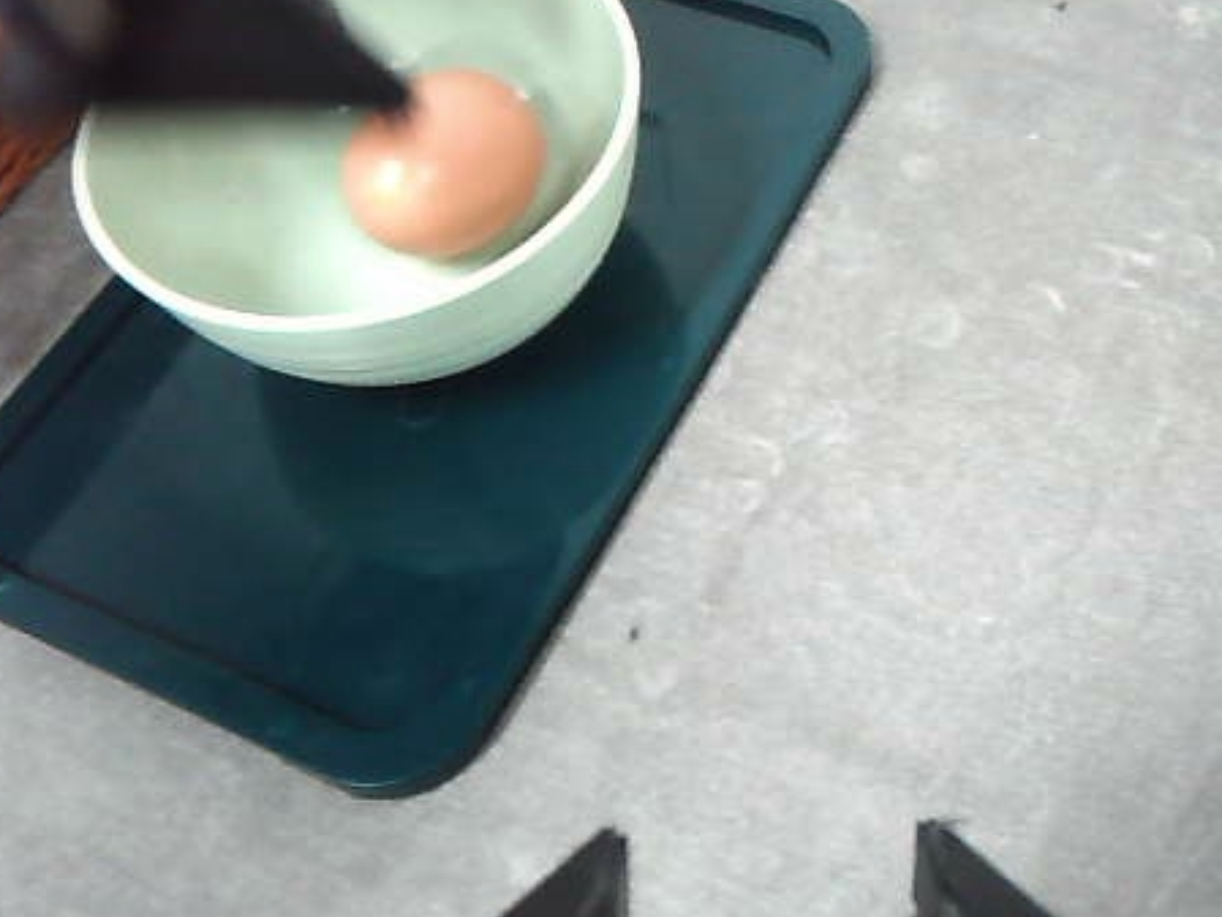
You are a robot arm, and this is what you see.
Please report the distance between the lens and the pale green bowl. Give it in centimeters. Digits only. 31.2
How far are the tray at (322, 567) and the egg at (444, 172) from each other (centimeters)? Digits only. 10.1
